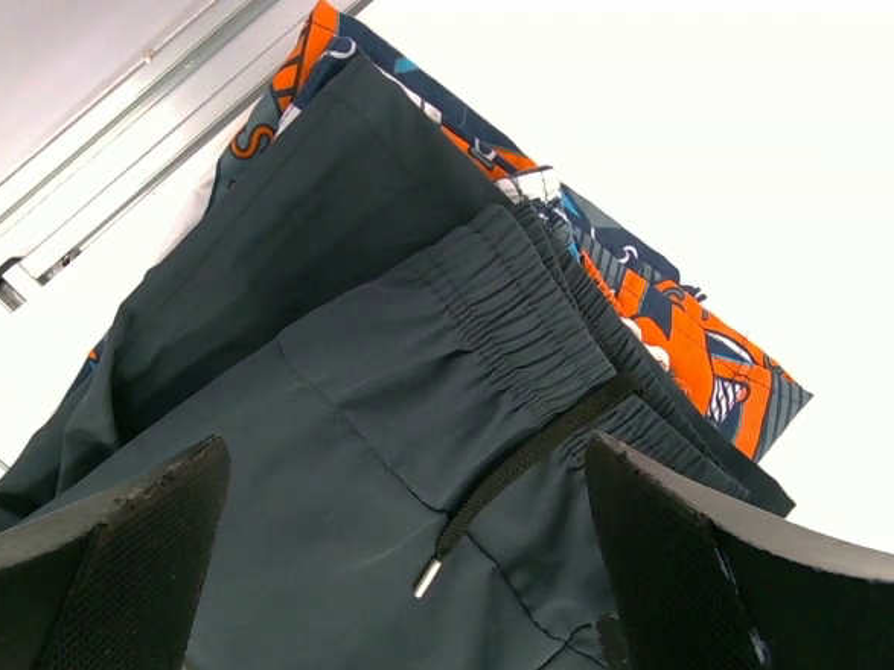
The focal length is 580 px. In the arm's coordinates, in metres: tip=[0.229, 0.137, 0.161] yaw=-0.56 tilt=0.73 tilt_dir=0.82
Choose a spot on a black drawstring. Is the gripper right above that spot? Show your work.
Black drawstring: at (567, 425)
Where the gripper would land: (350, 379)
Offset right in the image ≈ 0.089 m
Offset up in the image ≈ -0.022 m
Image right, in the arm's axes = (cos(yaw), sin(yaw)) = (cos(-0.56), sin(-0.56)) = (0.847, -0.531)
Image up, in the arm's axes = (-sin(yaw), cos(yaw)) = (0.531, 0.847)
Move = offset right · image right + offset up · image up = 0.089 · (0.847, -0.531) + (-0.022) · (0.531, 0.847) = (0.064, -0.066) m
Target = tip + move = (0.229, 0.137) + (0.064, -0.066) = (0.293, 0.071) m
Length of the move = √(0.064² + (-0.066)²) = 0.092 m
Lined up (within 0.02 m)? 0.092 ≥ 0.02, so no
